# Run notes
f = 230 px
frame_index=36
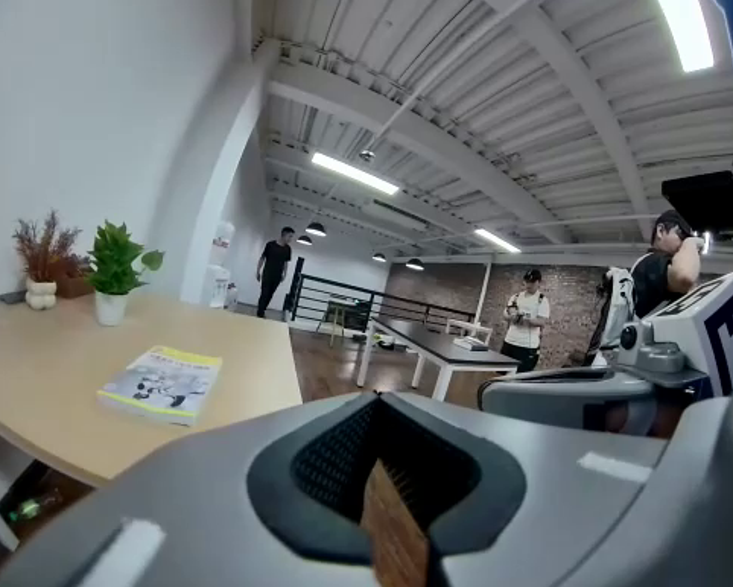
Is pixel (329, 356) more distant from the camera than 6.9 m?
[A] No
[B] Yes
[A]
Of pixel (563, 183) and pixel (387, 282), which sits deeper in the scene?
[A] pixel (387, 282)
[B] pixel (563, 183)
[A]
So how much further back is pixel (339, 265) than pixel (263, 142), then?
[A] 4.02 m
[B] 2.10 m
[B]
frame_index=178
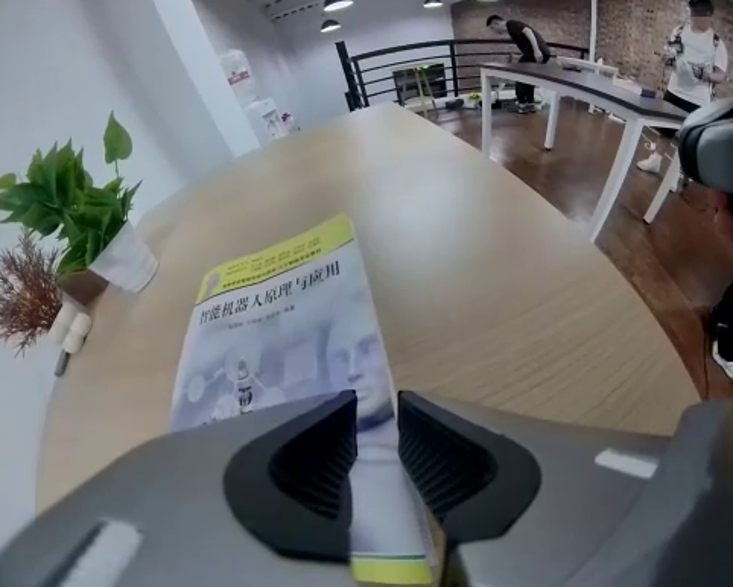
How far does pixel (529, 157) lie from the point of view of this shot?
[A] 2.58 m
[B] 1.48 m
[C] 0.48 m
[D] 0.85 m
[B]
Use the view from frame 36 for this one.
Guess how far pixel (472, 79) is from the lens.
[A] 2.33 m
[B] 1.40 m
[B]
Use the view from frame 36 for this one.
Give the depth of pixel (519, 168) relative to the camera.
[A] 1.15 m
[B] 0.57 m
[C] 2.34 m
[C]
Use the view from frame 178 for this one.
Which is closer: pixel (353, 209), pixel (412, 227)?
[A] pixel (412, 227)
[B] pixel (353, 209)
[A]
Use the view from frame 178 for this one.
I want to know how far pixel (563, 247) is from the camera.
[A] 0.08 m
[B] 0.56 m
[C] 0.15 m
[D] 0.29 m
[C]
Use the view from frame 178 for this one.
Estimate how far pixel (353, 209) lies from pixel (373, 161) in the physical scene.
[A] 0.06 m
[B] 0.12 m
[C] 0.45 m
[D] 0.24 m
[B]
